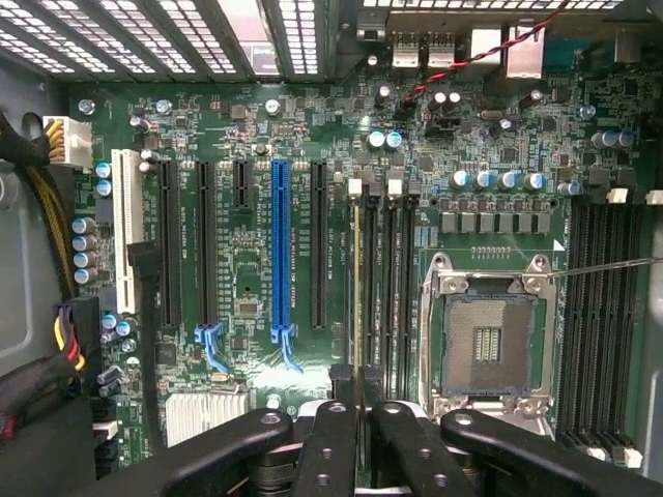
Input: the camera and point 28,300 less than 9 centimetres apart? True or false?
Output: false
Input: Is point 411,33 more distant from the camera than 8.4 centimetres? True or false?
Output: true
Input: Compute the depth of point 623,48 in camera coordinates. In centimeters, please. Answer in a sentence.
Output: Its depth is about 19.4 centimetres.
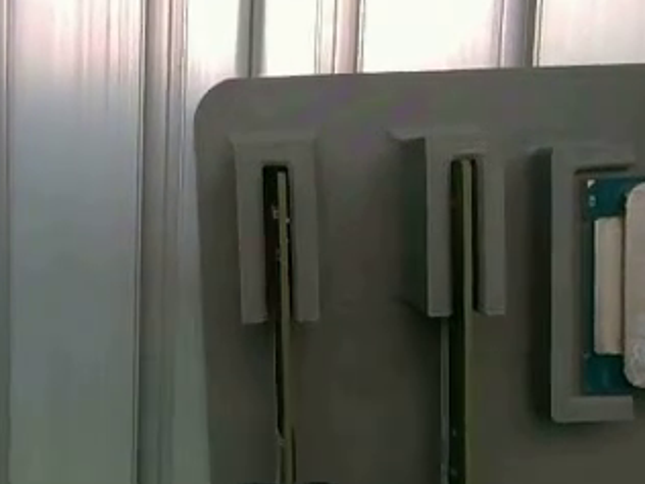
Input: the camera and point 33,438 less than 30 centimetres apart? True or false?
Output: true
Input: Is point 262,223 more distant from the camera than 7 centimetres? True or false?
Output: true
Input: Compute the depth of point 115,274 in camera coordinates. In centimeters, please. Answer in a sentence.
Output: Its depth is about 18.5 centimetres.
